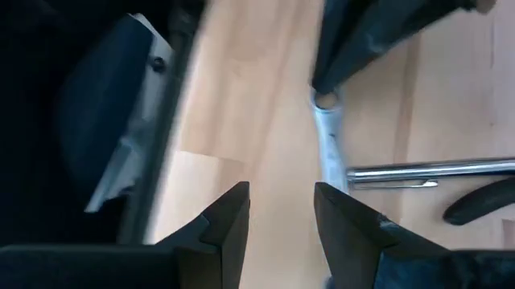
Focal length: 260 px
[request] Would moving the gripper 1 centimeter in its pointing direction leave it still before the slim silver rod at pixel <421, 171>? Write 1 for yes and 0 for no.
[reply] 1
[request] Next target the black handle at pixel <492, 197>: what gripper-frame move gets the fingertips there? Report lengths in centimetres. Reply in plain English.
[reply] 9.8 centimeters to the right, 0.9 centimeters down and 0.9 centimeters forward, gripper frame.
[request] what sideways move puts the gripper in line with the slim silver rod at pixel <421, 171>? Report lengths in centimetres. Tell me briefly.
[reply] Probably 7.2 centimeters to the right.
